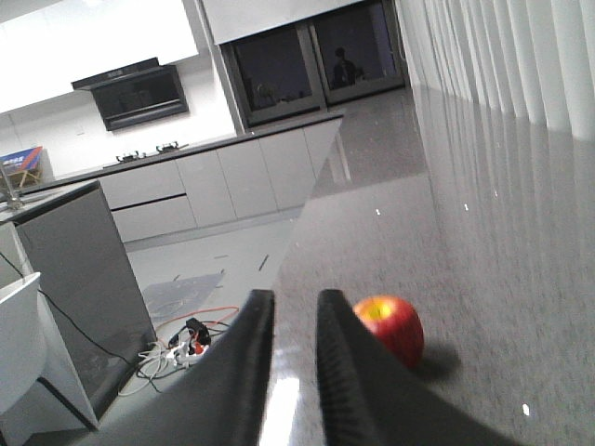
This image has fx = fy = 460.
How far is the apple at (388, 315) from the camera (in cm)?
43.5
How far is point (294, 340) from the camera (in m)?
0.557
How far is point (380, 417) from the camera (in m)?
0.069
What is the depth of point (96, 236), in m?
2.233
